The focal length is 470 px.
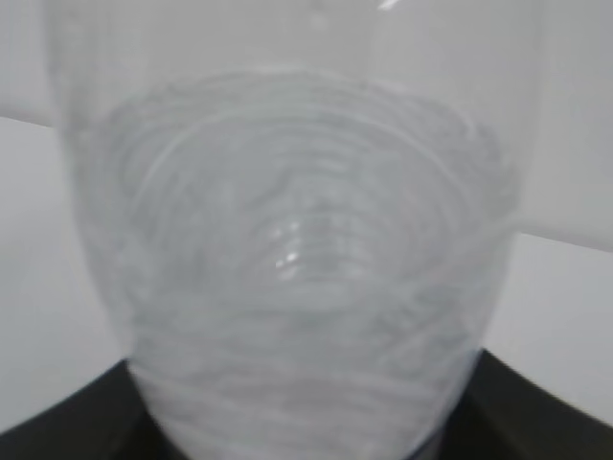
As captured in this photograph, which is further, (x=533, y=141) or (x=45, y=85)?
(x=45, y=85)

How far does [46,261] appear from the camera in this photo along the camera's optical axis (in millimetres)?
357

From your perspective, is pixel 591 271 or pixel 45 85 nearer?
pixel 591 271

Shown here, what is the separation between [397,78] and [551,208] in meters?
0.17

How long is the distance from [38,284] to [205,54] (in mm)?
232

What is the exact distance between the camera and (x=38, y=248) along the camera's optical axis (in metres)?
0.37

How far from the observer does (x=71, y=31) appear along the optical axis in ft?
1.53

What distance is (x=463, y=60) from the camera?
1.198 ft

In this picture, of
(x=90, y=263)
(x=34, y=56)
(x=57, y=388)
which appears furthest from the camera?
(x=34, y=56)

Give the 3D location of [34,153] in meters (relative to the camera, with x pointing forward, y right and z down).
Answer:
(0.498, -0.288, -0.062)

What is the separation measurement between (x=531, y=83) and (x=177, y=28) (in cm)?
30.3

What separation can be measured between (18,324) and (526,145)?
15.45 inches

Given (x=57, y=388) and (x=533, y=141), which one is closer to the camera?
(x=57, y=388)

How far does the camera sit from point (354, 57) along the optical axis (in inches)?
15.58

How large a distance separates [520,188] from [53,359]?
14.64 inches

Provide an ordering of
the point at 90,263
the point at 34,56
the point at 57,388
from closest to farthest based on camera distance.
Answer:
the point at 57,388, the point at 90,263, the point at 34,56

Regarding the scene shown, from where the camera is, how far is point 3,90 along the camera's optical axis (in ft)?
1.80

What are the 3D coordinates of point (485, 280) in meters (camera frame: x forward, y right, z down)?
(0.358, 0.134, 0.051)

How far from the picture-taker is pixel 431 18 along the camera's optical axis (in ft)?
1.17

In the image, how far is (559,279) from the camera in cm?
36.7

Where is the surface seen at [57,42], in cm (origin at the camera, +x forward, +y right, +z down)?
(48.0, -25.4, -17.2)

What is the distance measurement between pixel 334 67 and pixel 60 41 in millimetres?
285

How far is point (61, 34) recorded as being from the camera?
474mm
